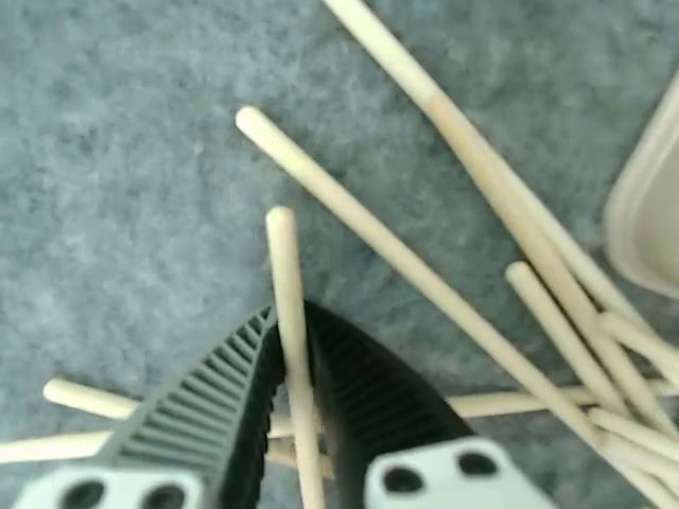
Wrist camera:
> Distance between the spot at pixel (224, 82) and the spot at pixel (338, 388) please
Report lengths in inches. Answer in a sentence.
The distance of the spot at pixel (224, 82) from the spot at pixel (338, 388) is about 2.9 inches.
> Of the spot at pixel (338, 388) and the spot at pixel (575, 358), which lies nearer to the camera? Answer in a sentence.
When the spot at pixel (338, 388) and the spot at pixel (575, 358) are compared by distance to the camera, the closer is the spot at pixel (338, 388).
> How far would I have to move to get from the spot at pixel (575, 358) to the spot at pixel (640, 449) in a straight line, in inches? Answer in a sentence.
Between the spot at pixel (575, 358) and the spot at pixel (640, 449), the distance is 1.4 inches.
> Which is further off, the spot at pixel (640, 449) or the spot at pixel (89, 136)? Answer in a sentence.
Comparing the spot at pixel (89, 136) and the spot at pixel (640, 449), the more distant object is the spot at pixel (640, 449).
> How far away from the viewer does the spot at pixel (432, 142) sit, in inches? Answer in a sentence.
The spot at pixel (432, 142) is at a depth of 4.5 inches.
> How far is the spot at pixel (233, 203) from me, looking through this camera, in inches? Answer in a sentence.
The spot at pixel (233, 203) has a depth from the camera of 4.7 inches.
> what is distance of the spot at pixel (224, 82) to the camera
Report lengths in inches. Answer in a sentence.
The spot at pixel (224, 82) appears at a camera distance of 4.4 inches.
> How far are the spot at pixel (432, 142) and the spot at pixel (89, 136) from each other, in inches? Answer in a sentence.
The direct distance between the spot at pixel (432, 142) and the spot at pixel (89, 136) works out to 3.2 inches.
